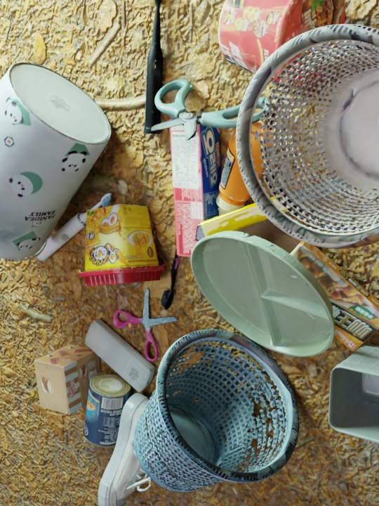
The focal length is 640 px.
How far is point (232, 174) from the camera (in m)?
0.879
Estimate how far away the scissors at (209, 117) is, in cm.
90.1
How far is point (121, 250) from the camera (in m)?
0.983
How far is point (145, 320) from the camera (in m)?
1.098
